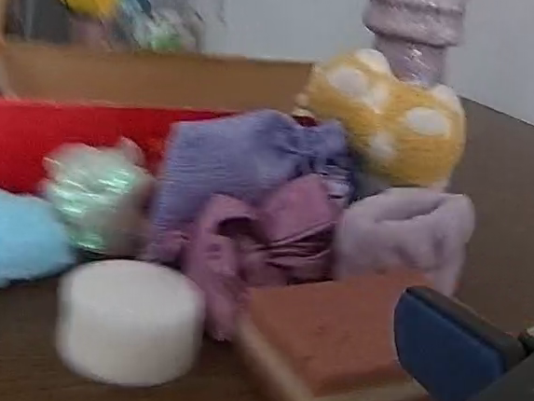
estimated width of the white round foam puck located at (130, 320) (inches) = 2.4
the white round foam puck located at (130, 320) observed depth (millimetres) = 273
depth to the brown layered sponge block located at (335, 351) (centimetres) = 25.7
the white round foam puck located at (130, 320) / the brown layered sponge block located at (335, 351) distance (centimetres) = 8.3
